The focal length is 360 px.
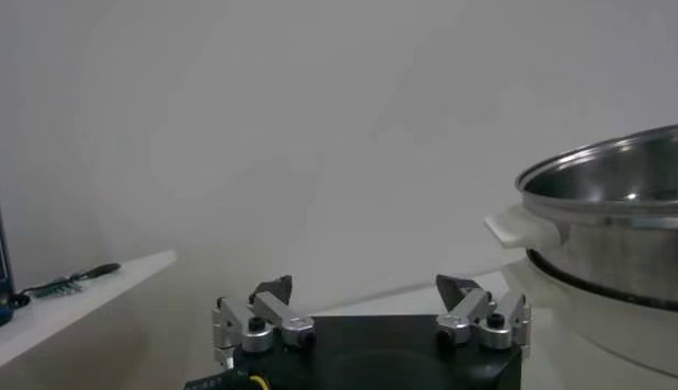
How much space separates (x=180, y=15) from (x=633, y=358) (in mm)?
766

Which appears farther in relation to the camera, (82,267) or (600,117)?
(82,267)

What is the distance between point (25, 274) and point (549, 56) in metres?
1.110

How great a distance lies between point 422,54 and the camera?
2.018 feet

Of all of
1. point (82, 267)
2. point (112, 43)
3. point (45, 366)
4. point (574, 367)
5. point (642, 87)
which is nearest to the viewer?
point (574, 367)

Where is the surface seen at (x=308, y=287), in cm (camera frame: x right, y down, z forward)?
(-6.1, 18.4, 71.8)

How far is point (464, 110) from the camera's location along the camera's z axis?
2.049 feet

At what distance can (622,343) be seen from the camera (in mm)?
253

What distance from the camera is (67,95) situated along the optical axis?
0.689 m

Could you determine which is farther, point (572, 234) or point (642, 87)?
point (642, 87)

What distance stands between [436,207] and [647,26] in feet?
1.457

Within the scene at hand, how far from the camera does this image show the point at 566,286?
0.279m

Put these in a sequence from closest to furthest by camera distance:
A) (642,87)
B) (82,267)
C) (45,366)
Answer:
1. (642,87)
2. (82,267)
3. (45,366)

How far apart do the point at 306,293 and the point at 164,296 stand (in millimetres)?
301

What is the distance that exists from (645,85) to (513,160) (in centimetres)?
23.9

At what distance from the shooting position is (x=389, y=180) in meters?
0.661

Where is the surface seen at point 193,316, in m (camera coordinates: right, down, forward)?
(-0.306, 0.254, 0.757)

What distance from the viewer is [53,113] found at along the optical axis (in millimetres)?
698

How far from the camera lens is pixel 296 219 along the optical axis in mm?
694

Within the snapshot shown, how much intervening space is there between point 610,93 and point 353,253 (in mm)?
525

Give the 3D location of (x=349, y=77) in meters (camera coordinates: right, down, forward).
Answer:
(0.019, -0.207, 0.635)

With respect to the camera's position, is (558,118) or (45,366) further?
(45,366)

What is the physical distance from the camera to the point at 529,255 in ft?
1.107
